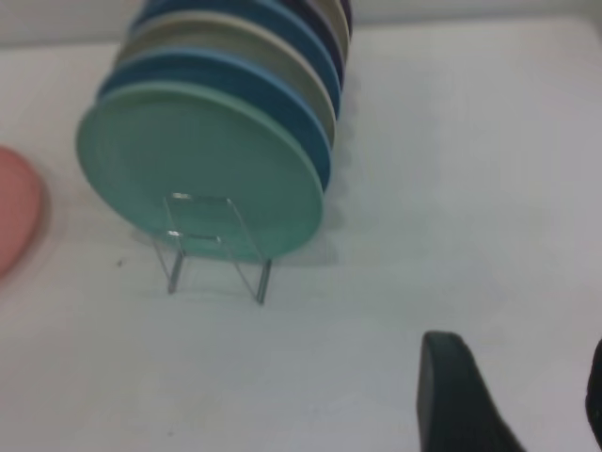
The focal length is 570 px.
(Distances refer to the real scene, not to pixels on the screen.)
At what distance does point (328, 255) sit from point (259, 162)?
0.445ft

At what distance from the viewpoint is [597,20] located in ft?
2.206

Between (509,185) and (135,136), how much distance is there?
350 mm

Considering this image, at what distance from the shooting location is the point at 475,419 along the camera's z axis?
9.1cm

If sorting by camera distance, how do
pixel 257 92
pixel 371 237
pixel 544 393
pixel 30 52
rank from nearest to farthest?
pixel 257 92 < pixel 544 393 < pixel 371 237 < pixel 30 52

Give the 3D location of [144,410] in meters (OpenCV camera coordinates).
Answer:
(-0.121, 0.144, 0.461)

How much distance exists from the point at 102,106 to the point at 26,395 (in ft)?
0.826

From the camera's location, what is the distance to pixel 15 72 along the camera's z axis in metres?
0.716

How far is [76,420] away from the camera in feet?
1.514

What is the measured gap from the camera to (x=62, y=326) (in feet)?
1.674

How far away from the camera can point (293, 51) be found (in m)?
0.423

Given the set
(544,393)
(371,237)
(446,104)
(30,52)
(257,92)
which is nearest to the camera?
(257,92)

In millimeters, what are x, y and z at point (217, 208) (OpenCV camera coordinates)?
(-66, -19, 480)

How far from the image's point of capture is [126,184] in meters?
0.476

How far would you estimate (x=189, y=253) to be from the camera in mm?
541

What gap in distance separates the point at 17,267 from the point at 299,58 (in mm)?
337

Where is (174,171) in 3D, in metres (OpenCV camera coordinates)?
(-0.096, -0.047, 0.453)

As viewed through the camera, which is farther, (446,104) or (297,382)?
(446,104)

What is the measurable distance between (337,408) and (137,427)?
0.516ft

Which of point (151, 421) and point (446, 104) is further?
point (446, 104)

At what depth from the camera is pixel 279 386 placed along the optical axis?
0.461 metres

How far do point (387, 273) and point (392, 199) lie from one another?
0.084m

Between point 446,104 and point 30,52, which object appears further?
point 30,52
